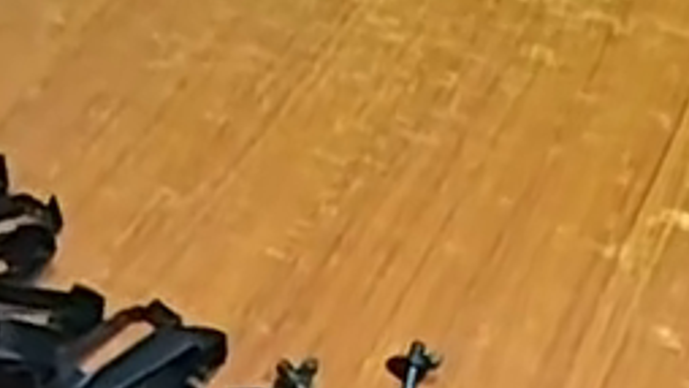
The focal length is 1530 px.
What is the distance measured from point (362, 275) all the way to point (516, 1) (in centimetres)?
15.5

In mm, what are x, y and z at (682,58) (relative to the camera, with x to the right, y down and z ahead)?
(130, -52, 587)

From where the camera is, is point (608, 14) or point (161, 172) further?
point (608, 14)

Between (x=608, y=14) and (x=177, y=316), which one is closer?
(x=177, y=316)

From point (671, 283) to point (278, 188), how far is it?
0.454 feet

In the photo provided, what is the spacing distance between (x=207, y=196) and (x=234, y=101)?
0.158 ft

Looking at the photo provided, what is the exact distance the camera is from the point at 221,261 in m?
0.514

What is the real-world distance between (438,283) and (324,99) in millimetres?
97

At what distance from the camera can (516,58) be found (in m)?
0.587

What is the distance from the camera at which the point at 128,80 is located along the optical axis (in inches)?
22.47

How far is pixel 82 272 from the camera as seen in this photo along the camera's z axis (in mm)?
506

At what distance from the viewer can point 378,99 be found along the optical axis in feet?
1.863

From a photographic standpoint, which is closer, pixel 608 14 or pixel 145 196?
pixel 145 196

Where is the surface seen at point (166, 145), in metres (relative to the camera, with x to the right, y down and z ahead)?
(-0.063, -0.017, 0.548)

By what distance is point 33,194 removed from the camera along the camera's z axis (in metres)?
0.535

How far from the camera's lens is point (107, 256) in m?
0.513

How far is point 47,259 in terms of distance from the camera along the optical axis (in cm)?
50.4

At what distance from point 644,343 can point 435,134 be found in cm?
11.5

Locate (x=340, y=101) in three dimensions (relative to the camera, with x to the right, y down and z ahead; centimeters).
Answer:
(-0.1, -3.4, 56.8)

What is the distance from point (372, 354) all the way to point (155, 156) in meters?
0.115

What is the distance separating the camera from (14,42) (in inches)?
22.78
